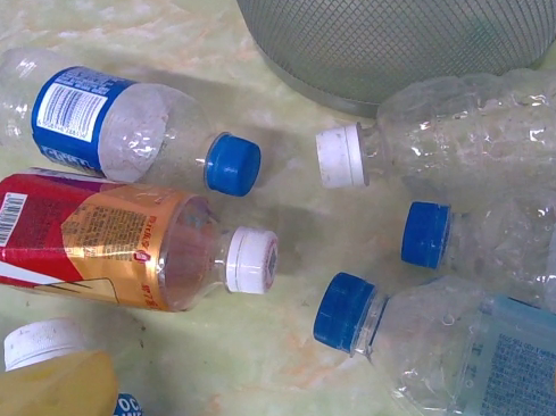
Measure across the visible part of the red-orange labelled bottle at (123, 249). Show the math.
Real size ≈ 5.4 cm
Opposite edges: (116, 302), (134, 184)
Size in the image = sqrt((134 - 116)^2 + (302 - 184)^2) = 119 px
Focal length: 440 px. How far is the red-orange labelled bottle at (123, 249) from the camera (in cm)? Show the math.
Depth = focal length * real size / size in the image = 440 * 5.4 / 119 = 20.0 cm
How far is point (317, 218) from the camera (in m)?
0.246
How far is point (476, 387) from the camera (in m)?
0.154
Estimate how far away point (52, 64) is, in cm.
23.7
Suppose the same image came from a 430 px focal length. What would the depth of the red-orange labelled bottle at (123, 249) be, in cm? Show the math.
Depth = focal length * real size / size in the image = 430 * 5.4 / 119 = 19.5 cm
